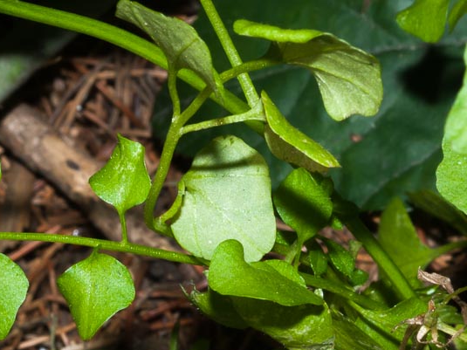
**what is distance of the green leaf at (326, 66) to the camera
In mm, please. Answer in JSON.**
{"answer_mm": 238}

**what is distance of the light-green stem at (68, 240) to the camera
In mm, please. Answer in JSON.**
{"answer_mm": 246}

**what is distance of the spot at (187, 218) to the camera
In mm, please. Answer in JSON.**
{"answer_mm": 260}

